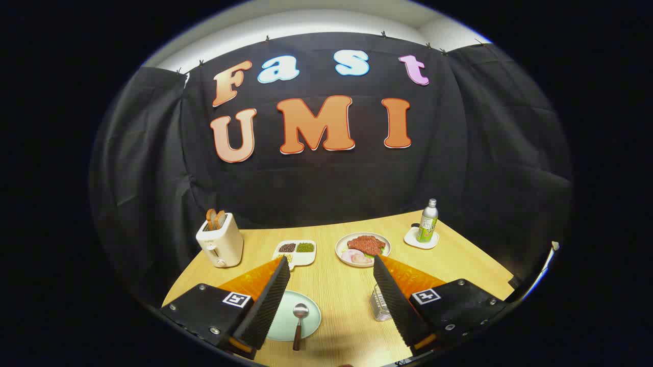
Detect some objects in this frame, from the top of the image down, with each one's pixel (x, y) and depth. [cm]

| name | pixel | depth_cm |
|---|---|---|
| orange letter | [332, 115] | 71.3 |
| orange letter | [219, 126] | 69.3 |
| orange letter | [397, 137] | 75.9 |
| green bottle | [430, 214] | 49.4 |
| bread slice | [220, 217] | 50.5 |
| white coaster | [410, 238] | 57.9 |
| white toaster | [223, 246] | 43.9 |
| white divided dish | [341, 246] | 58.1 |
| round plate with food | [356, 249] | 54.8 |
| white divided dish | [298, 259] | 51.9 |
| spoon | [300, 311] | 30.4 |

